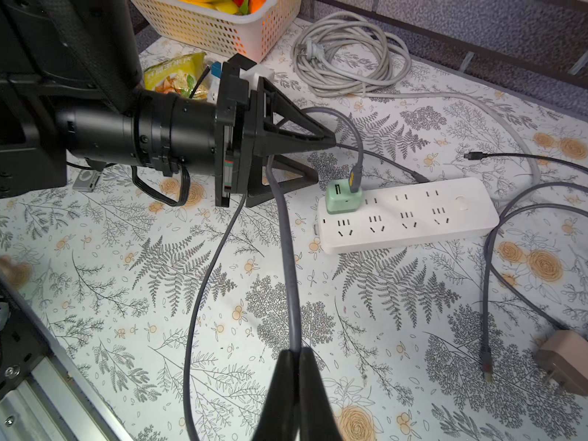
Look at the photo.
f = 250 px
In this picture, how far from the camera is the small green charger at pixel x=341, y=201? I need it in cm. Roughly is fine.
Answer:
Around 31 cm.
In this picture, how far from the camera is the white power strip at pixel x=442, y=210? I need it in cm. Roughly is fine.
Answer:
Around 33 cm.
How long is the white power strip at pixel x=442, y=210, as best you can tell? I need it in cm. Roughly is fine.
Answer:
About 23 cm.
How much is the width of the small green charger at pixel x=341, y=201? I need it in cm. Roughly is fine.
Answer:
Something like 5 cm.
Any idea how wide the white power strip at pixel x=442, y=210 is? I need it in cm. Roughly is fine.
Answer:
It's about 8 cm across.
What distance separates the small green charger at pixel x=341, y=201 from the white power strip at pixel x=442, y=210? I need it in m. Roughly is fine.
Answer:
Close to 0.14 m.
